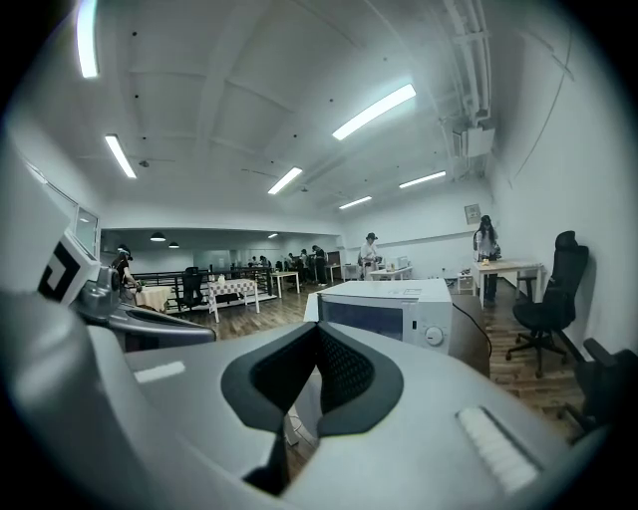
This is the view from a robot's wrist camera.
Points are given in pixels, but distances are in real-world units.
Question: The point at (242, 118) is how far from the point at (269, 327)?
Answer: 375.5 centimeters

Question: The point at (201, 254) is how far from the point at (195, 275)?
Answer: 268.7 centimeters

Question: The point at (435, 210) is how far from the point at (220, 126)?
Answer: 572.0 centimeters

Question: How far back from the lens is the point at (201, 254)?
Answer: Its depth is about 468.2 centimeters.

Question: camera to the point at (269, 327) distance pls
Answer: About 238.0 centimeters.

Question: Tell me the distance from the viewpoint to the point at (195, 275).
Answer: 263.0 centimeters from the camera.

